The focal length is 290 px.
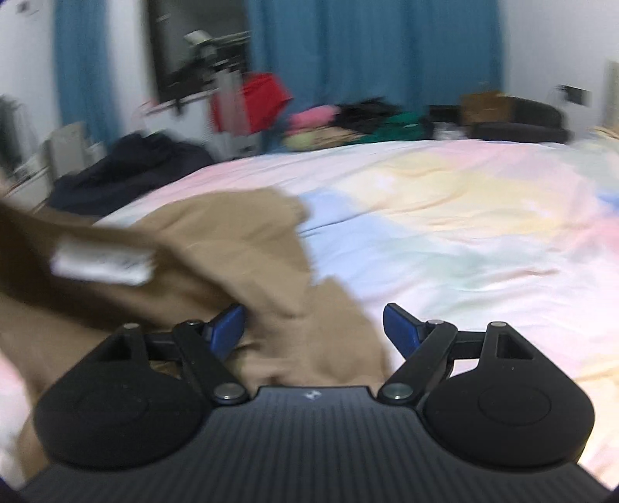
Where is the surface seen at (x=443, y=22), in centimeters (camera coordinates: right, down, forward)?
(75.8, -131.3, 120.9)

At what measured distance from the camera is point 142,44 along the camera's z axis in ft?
4.12

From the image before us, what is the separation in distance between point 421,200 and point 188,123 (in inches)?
63.70

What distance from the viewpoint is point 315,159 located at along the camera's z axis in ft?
1.94

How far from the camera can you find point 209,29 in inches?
52.23

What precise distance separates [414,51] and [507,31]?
2.769 ft

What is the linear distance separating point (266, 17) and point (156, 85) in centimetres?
84.7

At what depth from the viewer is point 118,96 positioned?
136.8 cm

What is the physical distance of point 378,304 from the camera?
0.839 feet

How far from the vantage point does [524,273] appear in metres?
0.25

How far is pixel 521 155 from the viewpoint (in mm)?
556

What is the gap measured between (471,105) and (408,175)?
1216 millimetres

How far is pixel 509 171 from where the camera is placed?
490 mm

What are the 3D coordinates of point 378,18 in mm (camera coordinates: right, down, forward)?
(327, -1187, 1151)

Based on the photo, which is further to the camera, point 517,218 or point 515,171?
point 515,171

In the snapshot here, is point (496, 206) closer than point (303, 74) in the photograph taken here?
Yes

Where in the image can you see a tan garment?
(217, 247)

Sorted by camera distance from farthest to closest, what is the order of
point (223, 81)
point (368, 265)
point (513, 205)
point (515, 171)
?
point (223, 81) → point (515, 171) → point (513, 205) → point (368, 265)
